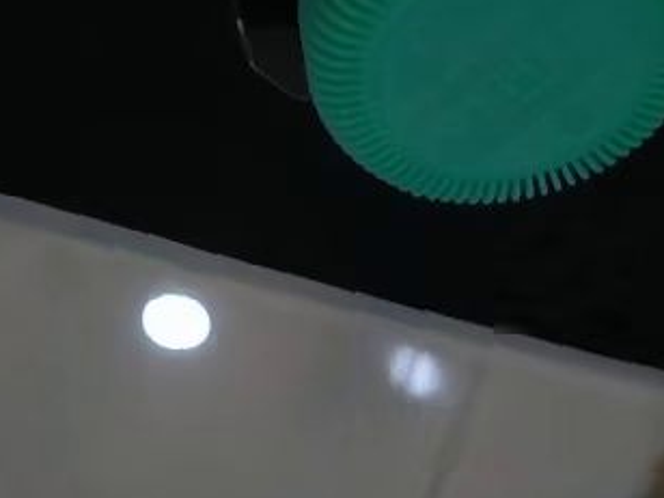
[INFO] the ribbed green cap at pixel x=505, y=1 depth: 6.4 cm.
[INFO] nearest to cam (the spot at pixel x=634, y=492|the spot at pixel x=257, y=283): The spot at pixel x=257, y=283.
[INFO] distance between the spot at pixel x=20, y=296 and the spot at pixel x=257, y=283: 18.4 cm.
[INFO] proximity winner the spot at pixel x=458, y=496 vs the spot at pixel x=425, y=85: The spot at pixel x=425, y=85.
[INFO] the spot at pixel x=205, y=320 camera depth: 69.4 cm.
[INFO] the ribbed green cap at pixel x=505, y=1 distance from the spot at pixel x=266, y=346: 65.2 cm.
